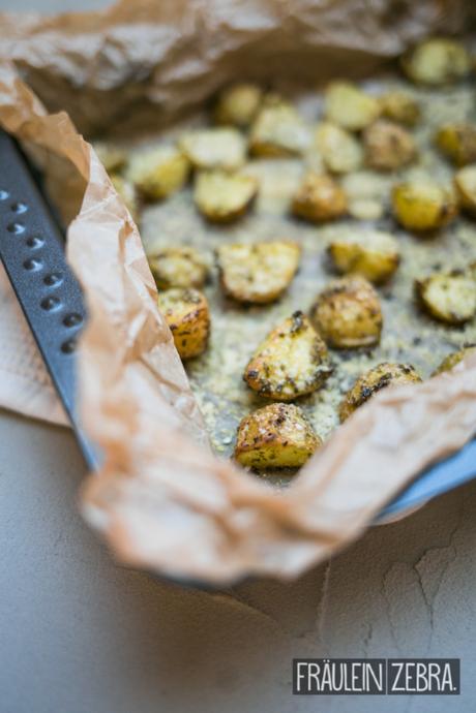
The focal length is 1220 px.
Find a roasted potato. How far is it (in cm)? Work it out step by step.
Pixel: (289, 361)
Edges: (260, 394), (316, 332)
Span in pixels = √((316 − 260)² + (394 − 332)²) = 84 px
Actual span ≈ 3.8 cm
Depth = focal length × actual span ÷ span in pixels = 1220 × 3.8 ÷ 84 = 55.2 cm
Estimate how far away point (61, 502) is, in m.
0.533
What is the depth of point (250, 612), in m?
0.503
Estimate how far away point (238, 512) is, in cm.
43.6
